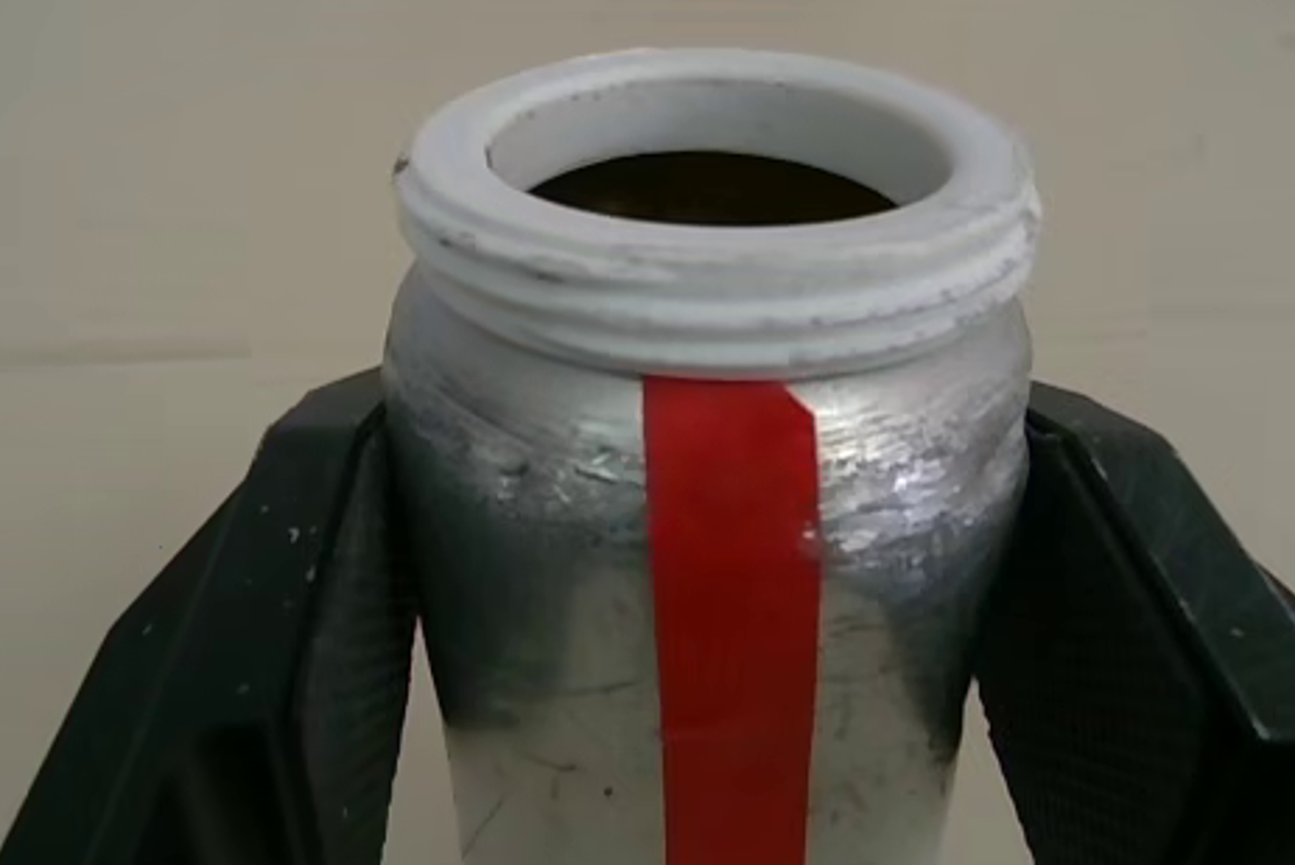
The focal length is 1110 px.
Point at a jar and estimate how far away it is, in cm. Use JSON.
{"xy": [711, 575], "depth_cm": 6.4}
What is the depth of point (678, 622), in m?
0.07
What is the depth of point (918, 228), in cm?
6.4
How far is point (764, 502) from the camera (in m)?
0.06
